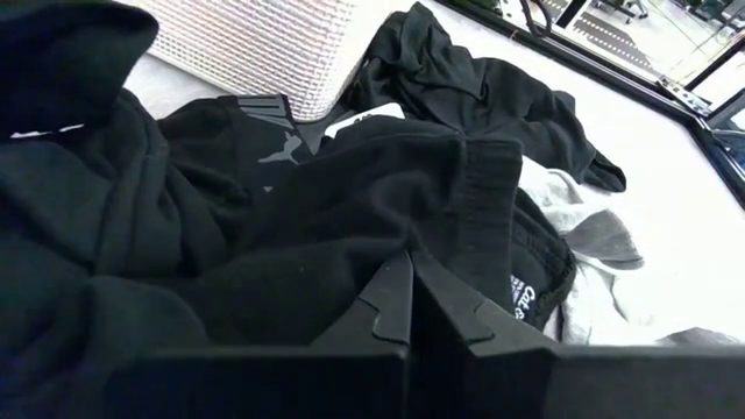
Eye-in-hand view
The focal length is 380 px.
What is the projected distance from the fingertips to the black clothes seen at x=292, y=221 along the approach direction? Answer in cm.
1.6 centimetres

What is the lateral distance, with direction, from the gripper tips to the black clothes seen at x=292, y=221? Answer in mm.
left by 35 millimetres

